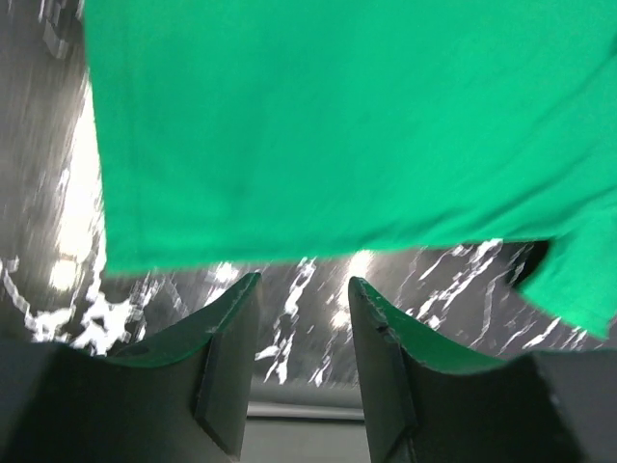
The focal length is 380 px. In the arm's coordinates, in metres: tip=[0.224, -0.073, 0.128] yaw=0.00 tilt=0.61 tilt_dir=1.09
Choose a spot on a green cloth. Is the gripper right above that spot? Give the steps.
Green cloth: pixel (337, 126)
Going straight down, the gripper lands at: (252, 209)
Error right in the picture ≈ 0.059 m
Error up in the picture ≈ 0.054 m
Picture right, in the arm's axes = (cos(yaw), sin(yaw)) = (cos(0.00), sin(0.00)) = (1.000, 0.000)
Picture up, in the arm's axes = (-sin(yaw), cos(yaw)) = (0.000, 1.000)
Move = error right * picture right + error up * picture up = 0.059 * (1.000, 0.000) + 0.054 * (0.000, 1.000) = (0.059, 0.054) m
Target = tip + move = (0.224, -0.073) + (0.059, 0.054) = (0.283, -0.019) m
Distance to move = sqrt(0.059^2 + 0.054^2) = 0.080 m
Lined up (within 0.02 m)? 0.080 >= 0.02, so no
